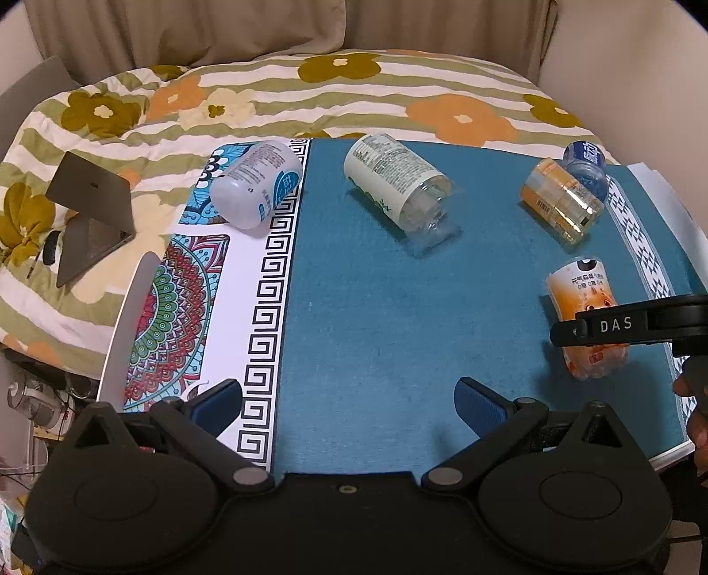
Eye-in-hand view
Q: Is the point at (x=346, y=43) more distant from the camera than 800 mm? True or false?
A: True.
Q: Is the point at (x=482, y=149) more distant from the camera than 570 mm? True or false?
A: False.
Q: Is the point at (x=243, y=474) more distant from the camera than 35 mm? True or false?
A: True.
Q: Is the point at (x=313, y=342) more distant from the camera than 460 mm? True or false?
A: False.
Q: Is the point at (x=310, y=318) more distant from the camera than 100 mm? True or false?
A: True.
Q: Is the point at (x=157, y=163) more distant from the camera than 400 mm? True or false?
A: True.
